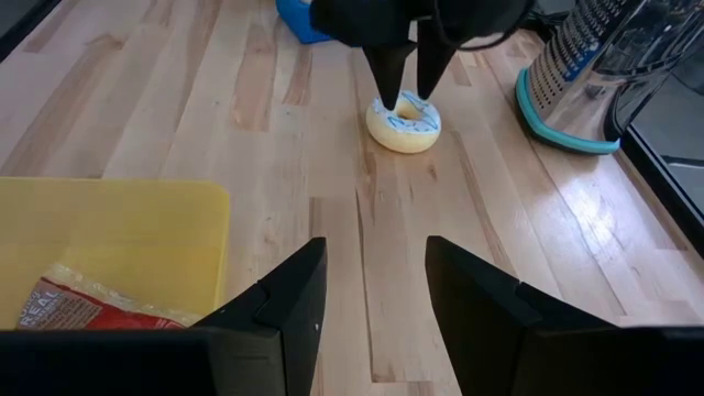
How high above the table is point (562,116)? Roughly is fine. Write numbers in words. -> four centimetres
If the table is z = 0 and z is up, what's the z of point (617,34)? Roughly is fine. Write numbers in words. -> thirteen centimetres
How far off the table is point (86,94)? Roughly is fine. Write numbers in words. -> zero centimetres
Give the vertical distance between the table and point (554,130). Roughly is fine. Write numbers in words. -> two centimetres
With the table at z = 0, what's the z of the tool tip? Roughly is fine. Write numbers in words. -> seventeen centimetres
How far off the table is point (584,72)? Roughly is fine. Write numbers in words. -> nine centimetres
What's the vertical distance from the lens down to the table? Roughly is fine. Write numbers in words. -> twenty-six centimetres
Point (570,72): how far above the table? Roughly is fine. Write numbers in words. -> eight centimetres
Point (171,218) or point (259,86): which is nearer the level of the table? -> point (259,86)
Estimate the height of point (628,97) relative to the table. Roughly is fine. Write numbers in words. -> eight centimetres
